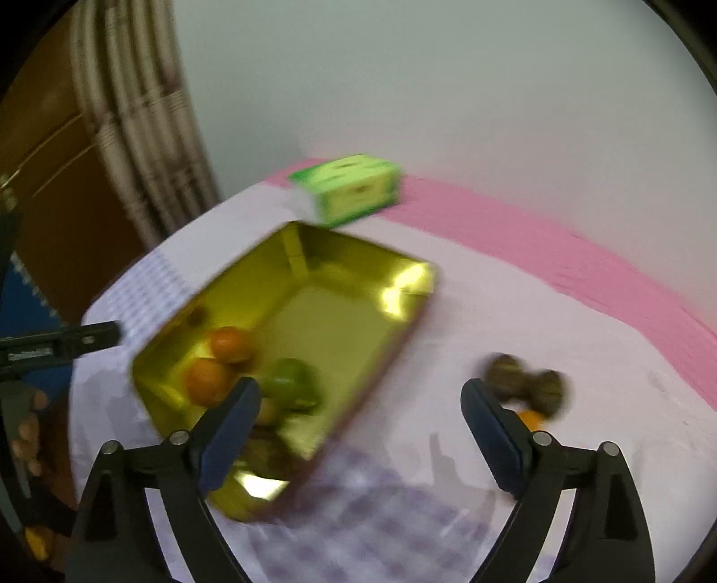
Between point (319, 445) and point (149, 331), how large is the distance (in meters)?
0.27

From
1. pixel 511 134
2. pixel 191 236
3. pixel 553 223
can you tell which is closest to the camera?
pixel 511 134

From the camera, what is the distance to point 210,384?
0.609 feet

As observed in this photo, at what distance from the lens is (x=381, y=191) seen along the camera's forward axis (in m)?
0.36

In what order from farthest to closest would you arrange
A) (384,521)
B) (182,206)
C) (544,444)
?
1. (182,206)
2. (384,521)
3. (544,444)

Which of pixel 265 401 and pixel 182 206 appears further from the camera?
pixel 182 206

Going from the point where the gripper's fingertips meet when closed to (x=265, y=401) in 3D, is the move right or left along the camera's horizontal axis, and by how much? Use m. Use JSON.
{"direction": "left", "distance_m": 0.069}

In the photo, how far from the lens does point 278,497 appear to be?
12.1 centimetres

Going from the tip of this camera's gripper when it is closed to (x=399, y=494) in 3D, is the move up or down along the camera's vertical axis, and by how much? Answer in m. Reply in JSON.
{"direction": "down", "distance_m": 0.089}

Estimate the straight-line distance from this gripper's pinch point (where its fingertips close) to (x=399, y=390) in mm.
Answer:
85

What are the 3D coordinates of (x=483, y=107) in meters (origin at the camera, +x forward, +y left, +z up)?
(0.292, -0.178, 0.282)

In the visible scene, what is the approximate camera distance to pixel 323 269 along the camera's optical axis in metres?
0.30

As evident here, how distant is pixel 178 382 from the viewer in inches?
8.54

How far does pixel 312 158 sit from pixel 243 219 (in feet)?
0.91

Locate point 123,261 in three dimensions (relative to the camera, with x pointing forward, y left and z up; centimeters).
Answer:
(83.1, 98.5, 17.8)

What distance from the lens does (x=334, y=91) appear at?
16.49 inches

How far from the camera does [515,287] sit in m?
0.26

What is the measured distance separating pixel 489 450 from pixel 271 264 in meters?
0.27

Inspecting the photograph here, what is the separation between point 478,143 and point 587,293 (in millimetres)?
264

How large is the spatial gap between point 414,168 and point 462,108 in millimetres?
148

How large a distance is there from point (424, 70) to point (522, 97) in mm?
154

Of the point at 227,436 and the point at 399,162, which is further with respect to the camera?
the point at 399,162

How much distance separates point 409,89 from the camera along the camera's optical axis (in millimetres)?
339

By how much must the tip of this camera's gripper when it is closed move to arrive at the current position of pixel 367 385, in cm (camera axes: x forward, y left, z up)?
(3.4, -0.4, -1.2)

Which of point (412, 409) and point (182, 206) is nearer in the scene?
point (412, 409)

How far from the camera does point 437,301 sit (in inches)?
10.23

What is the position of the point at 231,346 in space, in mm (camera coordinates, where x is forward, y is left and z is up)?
(209, 106, -35)
